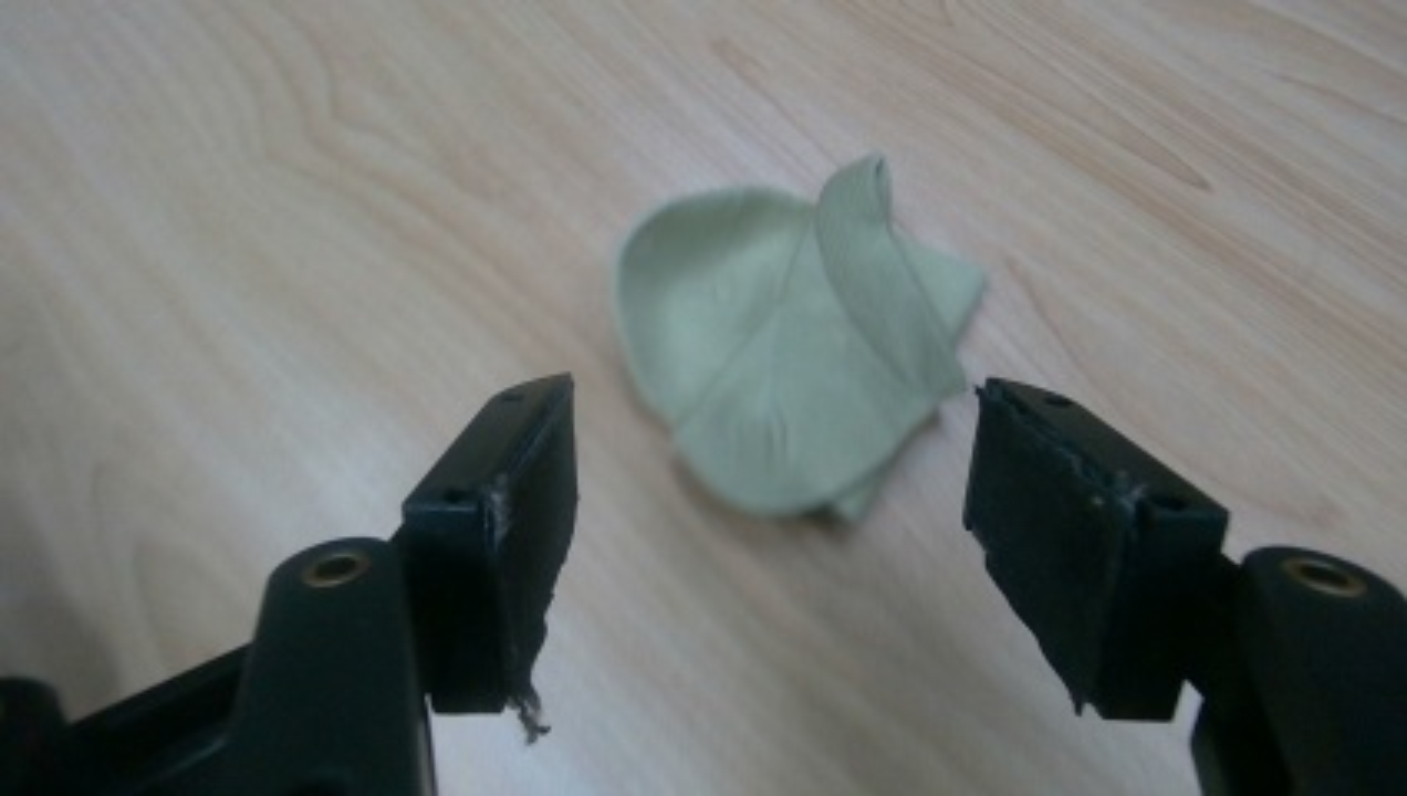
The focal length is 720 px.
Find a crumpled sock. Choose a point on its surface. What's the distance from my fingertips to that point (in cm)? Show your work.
Where the fingertips would meet: at (759, 439), depth ≈ 11.2 cm
Crumpled sock: at (788, 356), depth ≈ 18.8 cm
Ahead = object depth - fingertip depth = 18.8 - 11.2 = 7.6 cm
Right of the fingertips ≈ 1.3 cm
Down from the fingertips ≈ -1.7 cm
Straight-line distance = √(ahead² + right² + down²) = √(7.6² + 1.3² + (-1.7)²) = 7.9 cm
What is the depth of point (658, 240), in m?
0.187
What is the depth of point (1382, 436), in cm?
17.9
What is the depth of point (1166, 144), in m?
0.211
